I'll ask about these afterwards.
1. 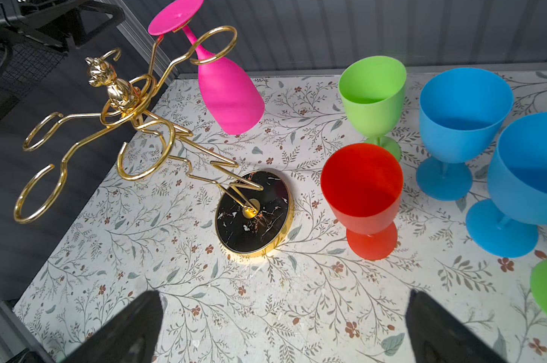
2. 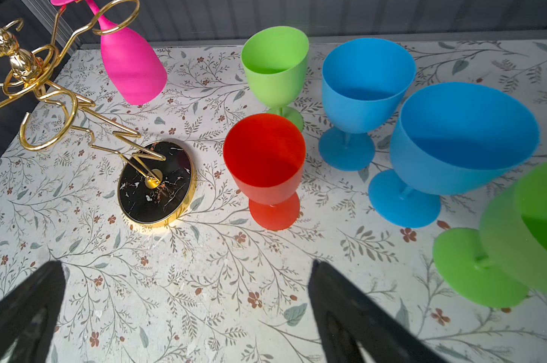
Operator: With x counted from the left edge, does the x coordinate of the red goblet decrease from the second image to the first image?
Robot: No
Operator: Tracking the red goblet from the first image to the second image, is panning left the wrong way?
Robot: No
